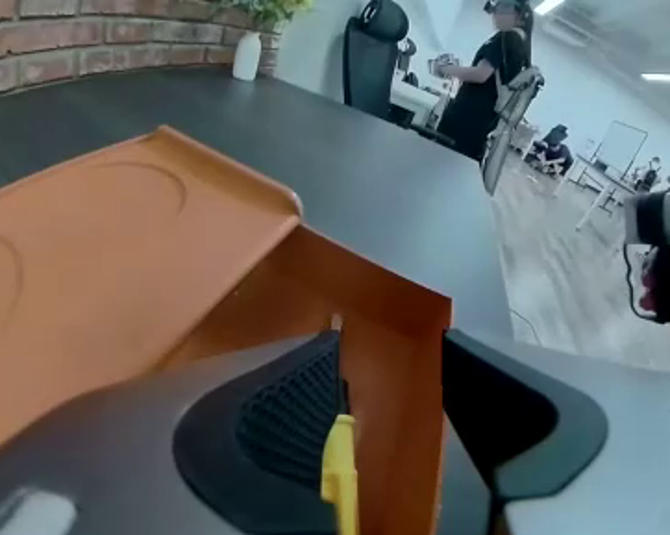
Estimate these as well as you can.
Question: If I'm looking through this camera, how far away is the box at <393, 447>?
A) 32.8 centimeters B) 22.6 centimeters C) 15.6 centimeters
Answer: C

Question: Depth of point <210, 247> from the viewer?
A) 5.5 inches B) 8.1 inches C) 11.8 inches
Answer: A

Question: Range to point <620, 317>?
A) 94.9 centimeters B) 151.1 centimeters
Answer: B

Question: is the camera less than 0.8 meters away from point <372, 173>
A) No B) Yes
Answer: B

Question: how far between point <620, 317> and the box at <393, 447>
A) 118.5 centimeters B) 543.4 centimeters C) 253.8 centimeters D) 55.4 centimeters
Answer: C

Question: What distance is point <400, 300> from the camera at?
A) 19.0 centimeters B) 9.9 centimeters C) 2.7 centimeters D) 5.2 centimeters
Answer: A

